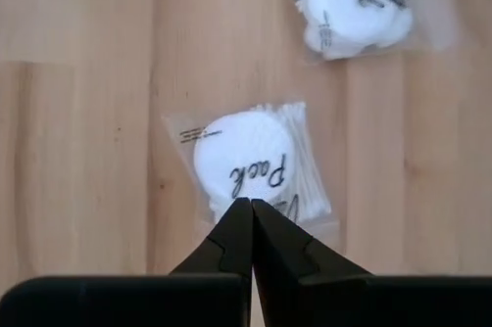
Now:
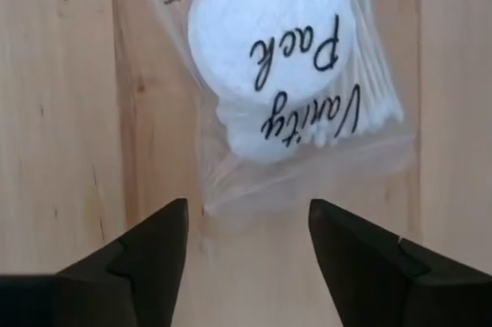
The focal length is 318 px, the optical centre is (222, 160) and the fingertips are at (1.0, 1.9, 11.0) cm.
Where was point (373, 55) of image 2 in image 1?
[309, 174]
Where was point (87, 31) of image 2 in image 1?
[131, 151]
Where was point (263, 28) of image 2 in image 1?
[238, 161]
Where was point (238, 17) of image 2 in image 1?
[224, 153]
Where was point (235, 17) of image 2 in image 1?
[222, 153]
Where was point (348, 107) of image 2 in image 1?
[290, 207]
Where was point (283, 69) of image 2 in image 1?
[250, 185]
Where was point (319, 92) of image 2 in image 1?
[272, 199]
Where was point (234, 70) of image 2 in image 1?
[220, 185]
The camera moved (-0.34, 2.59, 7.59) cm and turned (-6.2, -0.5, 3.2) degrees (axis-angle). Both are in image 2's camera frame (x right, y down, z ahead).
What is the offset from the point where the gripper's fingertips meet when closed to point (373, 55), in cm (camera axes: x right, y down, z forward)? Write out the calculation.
Match in image 1: (309, 174)
Lens distortion: small
Corrected for the turn = (309, 174) rotated by (6.2, 0.5, -3.2) degrees = (312, 135)
Parallax in y = 135 − 55 = 80 px
Pixels from centre = 135 − 160 = -25 px
Depth = (focal length × move down − pixels from centre × move ahead) ÷ parallax = (318 × 2.59 − (-25) × 7.59) ÷ 80 = (823.62 − (-189.75)) ÷ 80 = 1013.37 ÷ 80 = 12.7 cm
Right of the camera = (x − centre x) × depth ÷ focal length = (373 − 222) × 12.7 ÷ 318 = 6.0 cm
Down from the camera = (y − centre y) × depth ÷ focal length = (55 − 160) × 12.7 ÷ 318 = -4.2 cm
From the fingertips = (right, down, depth) − fingertips = (6.0, -4.2, 12.7) − (1.0, 1.9, 11.0) = (5.0, -6.1, 1.7) cm
Between the fingers? no
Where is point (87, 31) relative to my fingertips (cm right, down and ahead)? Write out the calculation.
Match in image 1: (131, 151)
Lens distortion: small
Corrected for the turn = (131, 151) rotated by (6.2, 0.5, -3.2) degrees = (132, 121)
Parallax in y = 121 − 31 = 90 px
Pixels from centre = 121 − 160 = -39 px
Depth = (focal length × move down − pixels from centre × move ahead) ÷ parallax = (318 × 2.59 − (-39) × 7.59) ÷ 90 = (823.62 − (-296.01)) ÷ 90 = 1119.63 ÷ 90 = 12.4 cm
Right of the camera = (x − centre x) × depth ÷ focal length = (87 − 222) × 12.4 ÷ 318 = -5.3 cm
Down from the camera = (y − centre y) × depth ÷ focal length = (31 − 160) × 12.4 ÷ 318 = -5.0 cm
From the fingertips = (right, down, depth) − fingertips = (-5.3, -5.0, 12.4) − (1.0, 1.9, 11.0) = (-6.3, -6.9, 1.4) cm
Between the fingers? no
